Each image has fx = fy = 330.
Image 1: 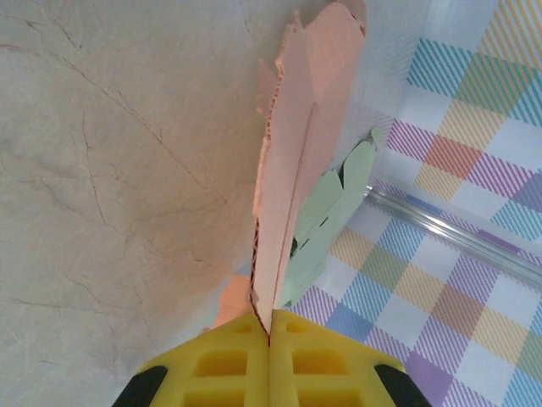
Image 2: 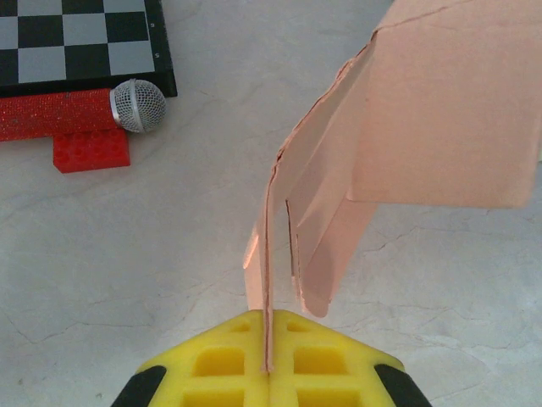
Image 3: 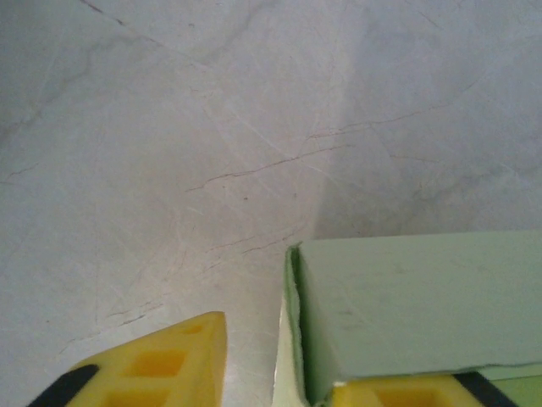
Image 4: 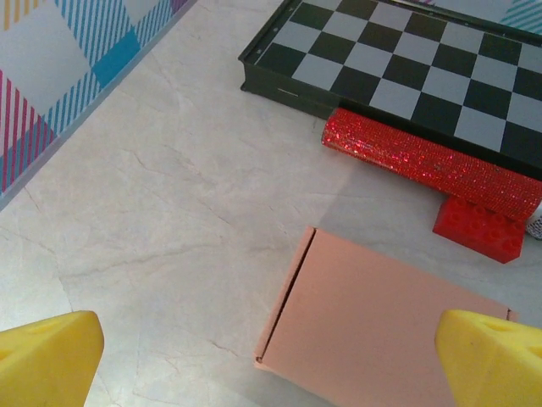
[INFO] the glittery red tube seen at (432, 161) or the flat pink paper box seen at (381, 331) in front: flat pink paper box
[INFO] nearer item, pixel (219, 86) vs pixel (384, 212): pixel (384, 212)
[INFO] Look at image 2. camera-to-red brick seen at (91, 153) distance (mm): 308
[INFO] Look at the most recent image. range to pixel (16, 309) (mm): 263
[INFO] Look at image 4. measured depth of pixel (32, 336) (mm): 75
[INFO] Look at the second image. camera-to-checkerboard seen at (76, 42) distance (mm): 322
